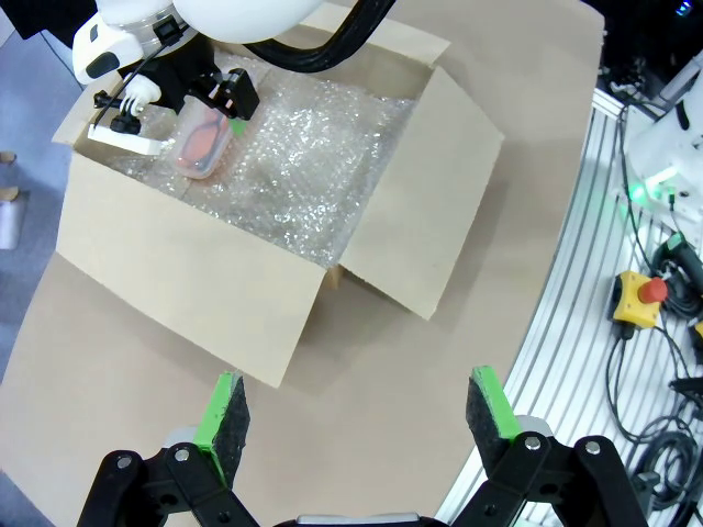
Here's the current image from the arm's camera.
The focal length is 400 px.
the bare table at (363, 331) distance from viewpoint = 43 centimeters
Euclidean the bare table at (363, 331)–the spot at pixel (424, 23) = 47 centimeters
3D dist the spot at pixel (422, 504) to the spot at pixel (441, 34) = 63 centimeters
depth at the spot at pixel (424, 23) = 53 centimeters
